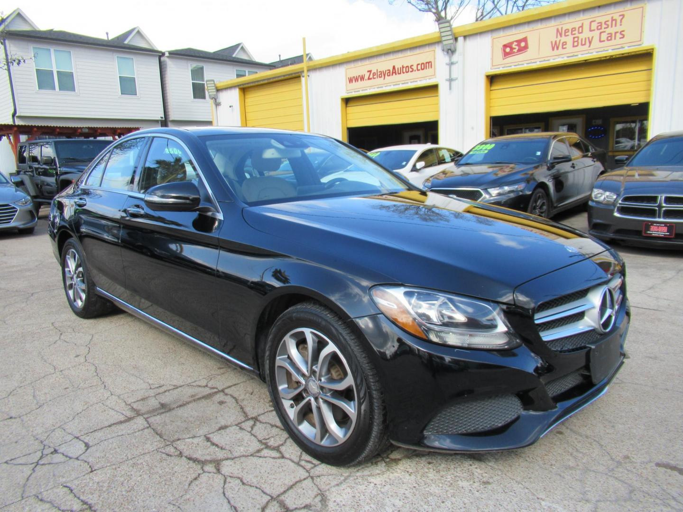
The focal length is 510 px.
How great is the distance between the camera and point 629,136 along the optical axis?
57.4ft

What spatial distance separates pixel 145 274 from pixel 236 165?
1.02 meters

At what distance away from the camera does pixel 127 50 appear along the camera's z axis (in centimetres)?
2430

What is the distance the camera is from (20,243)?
962 centimetres

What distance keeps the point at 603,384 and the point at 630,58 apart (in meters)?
11.2

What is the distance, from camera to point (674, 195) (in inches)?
231

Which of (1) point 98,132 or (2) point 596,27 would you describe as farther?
(1) point 98,132

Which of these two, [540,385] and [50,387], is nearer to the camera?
[540,385]

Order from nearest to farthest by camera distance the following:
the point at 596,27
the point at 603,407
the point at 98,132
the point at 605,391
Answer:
the point at 605,391
the point at 603,407
the point at 596,27
the point at 98,132

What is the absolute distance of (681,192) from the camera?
5.86m

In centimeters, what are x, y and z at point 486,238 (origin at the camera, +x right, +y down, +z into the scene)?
(70, -9, 245)

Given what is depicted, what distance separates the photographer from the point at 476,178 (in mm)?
7855

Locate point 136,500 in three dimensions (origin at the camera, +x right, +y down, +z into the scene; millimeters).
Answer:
(-875, 1045, 2170)

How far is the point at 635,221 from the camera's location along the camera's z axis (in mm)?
6180

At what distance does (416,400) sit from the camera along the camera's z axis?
6.59 ft

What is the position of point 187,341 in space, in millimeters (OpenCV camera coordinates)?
(-970, 539, 3199)

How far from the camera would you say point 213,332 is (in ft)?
9.61

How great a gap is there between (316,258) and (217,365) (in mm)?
1650

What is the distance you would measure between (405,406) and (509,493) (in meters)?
0.60

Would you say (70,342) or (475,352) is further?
(70,342)

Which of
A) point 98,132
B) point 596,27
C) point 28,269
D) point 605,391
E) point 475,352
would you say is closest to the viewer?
point 475,352

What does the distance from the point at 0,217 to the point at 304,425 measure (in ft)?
33.6

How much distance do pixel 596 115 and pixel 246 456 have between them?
19336 mm
